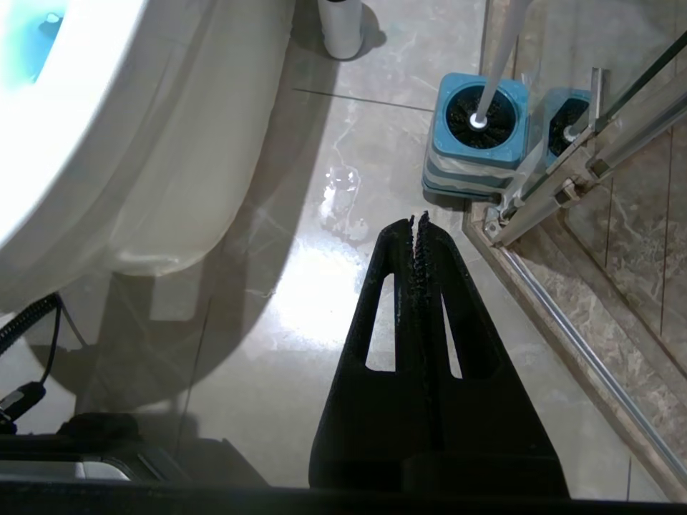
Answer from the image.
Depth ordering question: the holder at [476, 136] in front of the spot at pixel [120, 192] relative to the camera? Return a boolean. False
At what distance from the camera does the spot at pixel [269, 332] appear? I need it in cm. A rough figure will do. It's 65cm away.
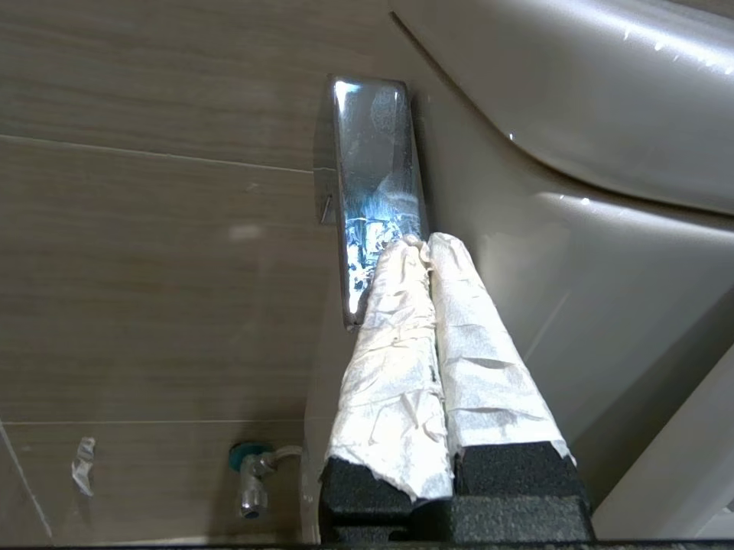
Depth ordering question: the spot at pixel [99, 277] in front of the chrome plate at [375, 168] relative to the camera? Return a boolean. False
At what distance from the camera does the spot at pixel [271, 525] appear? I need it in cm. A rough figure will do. It's 71cm away.
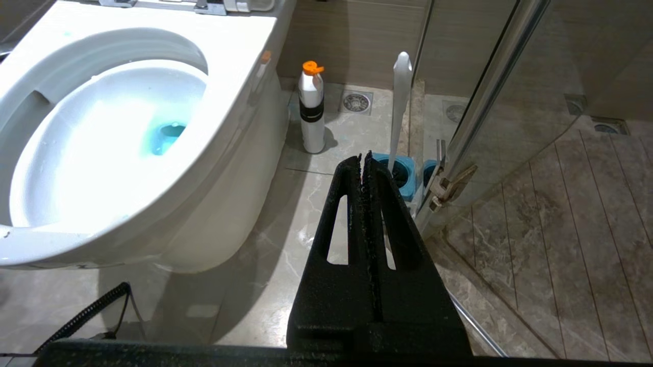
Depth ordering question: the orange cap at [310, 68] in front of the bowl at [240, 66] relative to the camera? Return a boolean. False
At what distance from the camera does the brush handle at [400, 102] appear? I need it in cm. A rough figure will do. It's 51cm away.
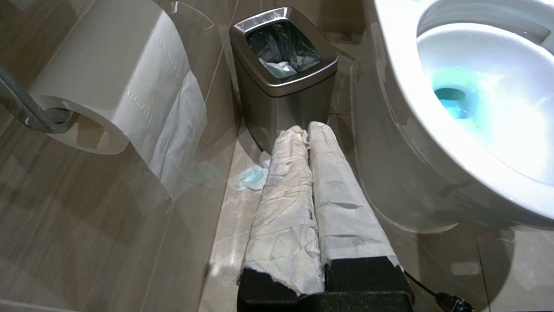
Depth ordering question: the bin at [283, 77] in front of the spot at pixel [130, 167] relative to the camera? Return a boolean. False
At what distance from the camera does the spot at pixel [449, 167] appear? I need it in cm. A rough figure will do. It's 39cm away.
